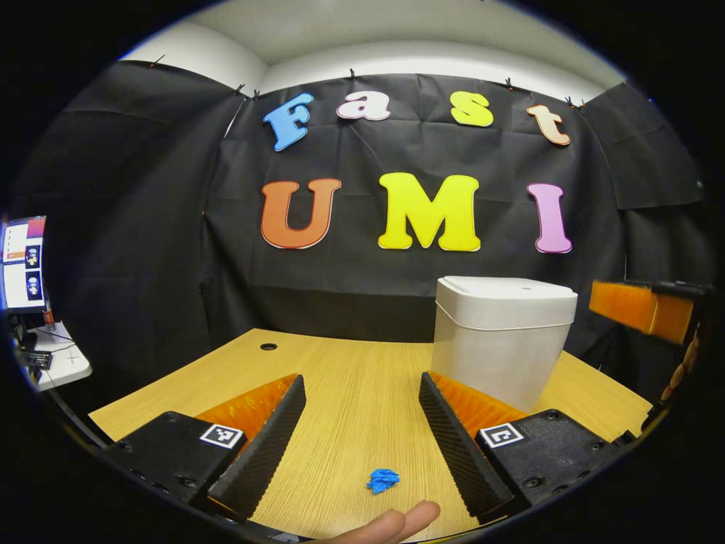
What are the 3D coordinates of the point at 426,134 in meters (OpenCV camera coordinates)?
(0.244, -0.609, 0.777)

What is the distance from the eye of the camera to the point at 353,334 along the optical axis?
0.790m

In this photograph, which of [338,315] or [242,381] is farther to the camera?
[338,315]

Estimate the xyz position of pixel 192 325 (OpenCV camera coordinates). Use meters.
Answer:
(-0.672, 0.232, 0.756)

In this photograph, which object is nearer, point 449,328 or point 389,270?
point 449,328

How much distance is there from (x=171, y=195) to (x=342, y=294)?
757mm

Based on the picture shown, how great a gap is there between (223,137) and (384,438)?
1.285 meters

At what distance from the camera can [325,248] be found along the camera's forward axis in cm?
80.5

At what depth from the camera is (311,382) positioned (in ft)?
1.559

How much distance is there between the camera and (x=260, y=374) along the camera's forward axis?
48.1 centimetres

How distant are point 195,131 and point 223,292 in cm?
77.1

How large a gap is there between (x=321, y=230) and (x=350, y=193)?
0.590ft

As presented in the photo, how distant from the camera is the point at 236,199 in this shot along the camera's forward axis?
0.806 meters

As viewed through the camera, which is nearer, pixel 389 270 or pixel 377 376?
pixel 377 376

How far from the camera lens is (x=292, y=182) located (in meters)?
0.819

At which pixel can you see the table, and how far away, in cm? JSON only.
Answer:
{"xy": [340, 378], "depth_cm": 50.2}

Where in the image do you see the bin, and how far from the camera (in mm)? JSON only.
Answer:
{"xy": [500, 340], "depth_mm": 252}

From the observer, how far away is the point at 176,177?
24.47 inches

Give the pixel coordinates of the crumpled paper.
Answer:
(383,480)

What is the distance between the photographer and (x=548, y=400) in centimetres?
31.7
